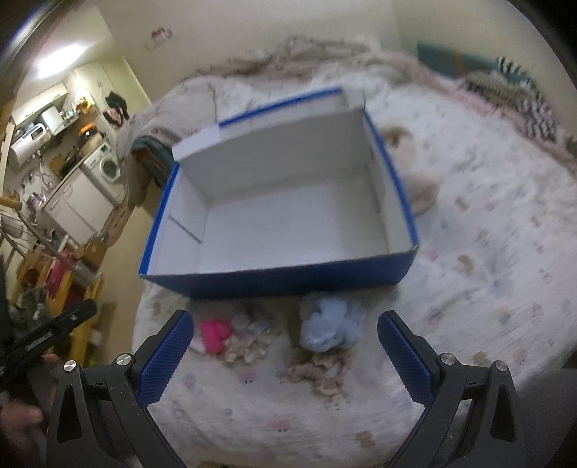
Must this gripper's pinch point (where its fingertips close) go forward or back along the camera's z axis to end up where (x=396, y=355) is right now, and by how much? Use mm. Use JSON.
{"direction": "back", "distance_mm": 48}

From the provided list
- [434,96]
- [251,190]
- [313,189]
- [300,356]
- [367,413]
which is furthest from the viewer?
[434,96]

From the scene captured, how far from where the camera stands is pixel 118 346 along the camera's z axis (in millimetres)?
964

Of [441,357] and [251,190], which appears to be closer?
[441,357]

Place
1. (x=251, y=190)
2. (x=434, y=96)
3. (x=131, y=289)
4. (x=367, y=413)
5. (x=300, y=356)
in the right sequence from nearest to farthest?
(x=367, y=413) → (x=300, y=356) → (x=251, y=190) → (x=434, y=96) → (x=131, y=289)

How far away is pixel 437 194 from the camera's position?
12.10 inches

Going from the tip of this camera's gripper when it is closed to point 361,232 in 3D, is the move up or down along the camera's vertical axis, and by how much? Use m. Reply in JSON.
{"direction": "up", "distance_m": 0.062}

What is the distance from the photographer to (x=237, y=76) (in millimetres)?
1165

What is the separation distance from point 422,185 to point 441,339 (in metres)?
0.221

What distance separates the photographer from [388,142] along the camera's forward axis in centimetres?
40.6

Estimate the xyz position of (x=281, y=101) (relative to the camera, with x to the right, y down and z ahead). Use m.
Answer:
(-0.015, -0.369, 0.464)

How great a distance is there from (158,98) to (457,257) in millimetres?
2064

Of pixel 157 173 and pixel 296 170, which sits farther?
pixel 157 173

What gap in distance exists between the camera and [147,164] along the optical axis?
1.863 ft

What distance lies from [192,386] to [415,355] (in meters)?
0.298

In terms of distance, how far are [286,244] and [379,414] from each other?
0.881 feet

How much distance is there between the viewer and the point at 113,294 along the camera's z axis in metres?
1.246

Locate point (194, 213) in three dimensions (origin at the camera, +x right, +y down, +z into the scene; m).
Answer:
(-0.176, -0.069, 0.393)

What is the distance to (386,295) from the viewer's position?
0.259 m

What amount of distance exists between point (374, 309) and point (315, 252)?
118mm

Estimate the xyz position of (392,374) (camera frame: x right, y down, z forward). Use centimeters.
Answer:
(11.7, 13.9, 19.7)

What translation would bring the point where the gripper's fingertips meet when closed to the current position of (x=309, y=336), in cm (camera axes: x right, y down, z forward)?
(2.0, 4.5, 6.6)

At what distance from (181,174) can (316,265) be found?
12.60 inches

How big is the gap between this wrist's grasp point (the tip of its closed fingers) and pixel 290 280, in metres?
0.105

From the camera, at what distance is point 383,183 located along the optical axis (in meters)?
0.254

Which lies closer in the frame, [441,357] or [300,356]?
[441,357]

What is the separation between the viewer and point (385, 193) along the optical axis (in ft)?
0.836
